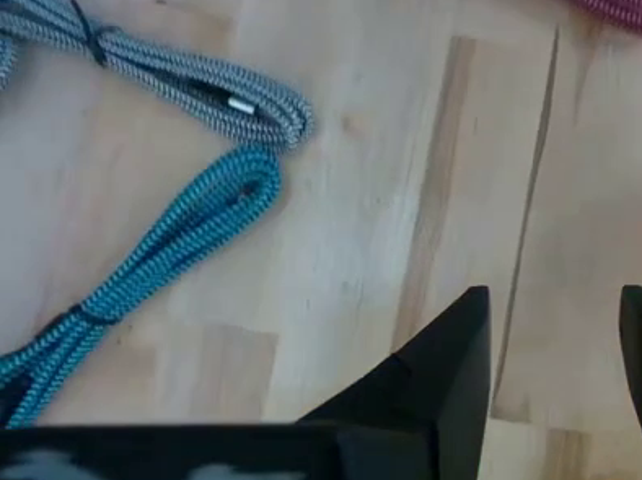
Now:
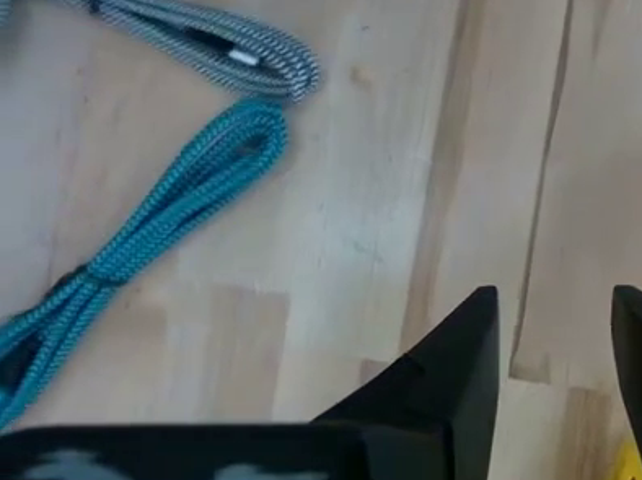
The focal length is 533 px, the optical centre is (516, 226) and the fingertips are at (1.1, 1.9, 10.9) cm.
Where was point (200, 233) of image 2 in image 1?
[194, 273]
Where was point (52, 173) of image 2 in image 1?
[52, 215]
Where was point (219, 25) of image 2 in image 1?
[218, 75]
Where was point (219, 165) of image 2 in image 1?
[215, 208]
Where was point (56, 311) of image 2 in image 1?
[49, 349]
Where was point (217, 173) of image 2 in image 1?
[214, 216]
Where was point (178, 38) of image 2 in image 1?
[179, 87]
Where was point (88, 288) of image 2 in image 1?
[83, 326]
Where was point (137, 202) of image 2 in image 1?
[134, 243]
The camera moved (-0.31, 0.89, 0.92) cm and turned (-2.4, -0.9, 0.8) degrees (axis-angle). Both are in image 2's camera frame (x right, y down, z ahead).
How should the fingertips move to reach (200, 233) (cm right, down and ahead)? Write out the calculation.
In image 1: (194, 273)
Lens distortion: small
Without the rotation = (194, 273) rotated by (2.4, 0.9, -0.8) degrees = (207, 255)
Parallax in y = 255 − 233 = 22 px
Pixels from centre = 255 − 226 = 29 px
Depth = (focal length × move down − pixels from centre × move ahead) ÷ parallax = (533 × 0.89 − 29 × 0.92) ÷ 22 = (474.37 − 26.68) ÷ 22 = 447.69 ÷ 22 = 20.3 cm
Right of the camera ≈ -12.2 cm
Down from the camera ≈ 0.3 cm
Offset = (right, down, depth) − fingertips = (-12.2, 0.3, 20.3) − (1.1, 1.9, 10.9) = (-13.3, -1.6, 9.4) cm
Between the fingers? no
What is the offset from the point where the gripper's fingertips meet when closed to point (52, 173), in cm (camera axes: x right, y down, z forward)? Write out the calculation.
In image 1: (52, 215)
Lens distortion: small
Without the rotation = (52, 215) rotated by (2.4, 0.9, -0.8) degrees = (66, 199)
Parallax in y = 199 − 173 = 26 px
Pixels from centre = 199 − 226 = -27 px
Depth = (focal length × move down − pixels from centre × move ahead) ÷ parallax = (533 × 0.89 − (-27) × 0.92) ÷ 26 = (474.37 − (-24.84)) ÷ 26 = 499.21 ÷ 26 = 19.2 cm
Right of the camera ≈ -16.9 cm
Down from the camera ≈ -1.9 cm
Offset = (right, down, depth) − fingertips = (-16.9, -1.9, 19.2) − (1.1, 1.9, 10.9) = (-18.0, -3.8, 8.3) cm
Between the fingers? no
